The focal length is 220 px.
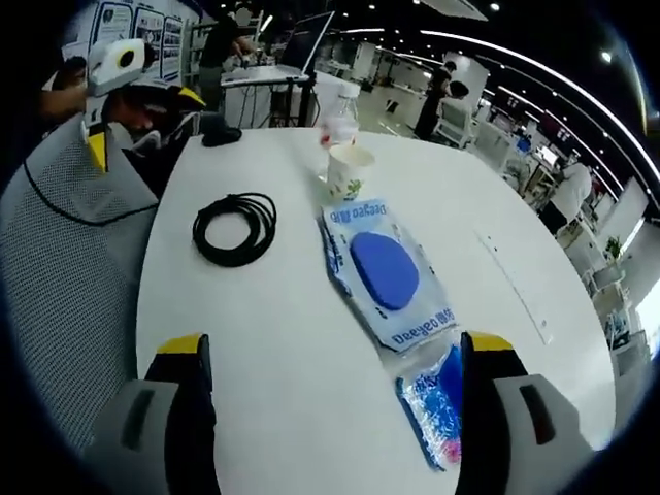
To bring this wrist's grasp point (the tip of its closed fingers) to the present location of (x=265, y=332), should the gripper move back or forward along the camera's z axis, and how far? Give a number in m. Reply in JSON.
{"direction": "forward", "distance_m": 0.065}

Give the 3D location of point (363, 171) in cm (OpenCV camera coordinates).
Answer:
(4.1, -10.2, 29.5)

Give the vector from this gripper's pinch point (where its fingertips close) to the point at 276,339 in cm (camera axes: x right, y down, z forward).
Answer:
(-6.7, 3.7, 6.3)

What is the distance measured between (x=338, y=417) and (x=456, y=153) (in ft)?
3.203

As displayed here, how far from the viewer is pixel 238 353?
0.564 feet

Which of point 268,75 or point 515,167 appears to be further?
point 515,167

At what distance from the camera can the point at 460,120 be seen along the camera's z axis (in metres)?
2.064

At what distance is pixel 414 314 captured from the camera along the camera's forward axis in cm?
22.9

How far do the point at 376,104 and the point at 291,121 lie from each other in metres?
3.727

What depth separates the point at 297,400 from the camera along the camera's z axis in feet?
0.507

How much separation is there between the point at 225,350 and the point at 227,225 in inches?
6.59

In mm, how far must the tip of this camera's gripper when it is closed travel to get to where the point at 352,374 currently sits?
87

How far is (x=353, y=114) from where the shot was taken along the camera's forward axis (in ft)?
0.994

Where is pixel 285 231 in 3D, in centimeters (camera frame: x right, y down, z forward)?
(-6.6, -1.7, 28.5)

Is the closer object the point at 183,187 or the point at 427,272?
the point at 427,272

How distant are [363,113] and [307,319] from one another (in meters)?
4.336

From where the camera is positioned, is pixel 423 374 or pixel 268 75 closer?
pixel 423 374

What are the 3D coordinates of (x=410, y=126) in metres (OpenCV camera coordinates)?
(1.501, -2.315, 3.660)

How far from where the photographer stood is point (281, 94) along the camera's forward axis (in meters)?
1.454

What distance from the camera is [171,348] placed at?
0.243 feet

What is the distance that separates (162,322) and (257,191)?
9.53 inches

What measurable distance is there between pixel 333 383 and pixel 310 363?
29 millimetres

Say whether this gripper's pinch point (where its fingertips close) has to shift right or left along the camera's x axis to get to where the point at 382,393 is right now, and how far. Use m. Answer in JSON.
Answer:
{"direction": "right", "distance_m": 0.034}

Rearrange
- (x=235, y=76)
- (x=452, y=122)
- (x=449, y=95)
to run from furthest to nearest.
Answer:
(x=449, y=95) > (x=452, y=122) > (x=235, y=76)

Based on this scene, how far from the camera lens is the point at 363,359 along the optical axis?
0.634ft

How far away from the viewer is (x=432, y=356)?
20.2cm

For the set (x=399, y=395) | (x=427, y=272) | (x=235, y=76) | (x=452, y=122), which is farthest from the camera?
(x=452, y=122)
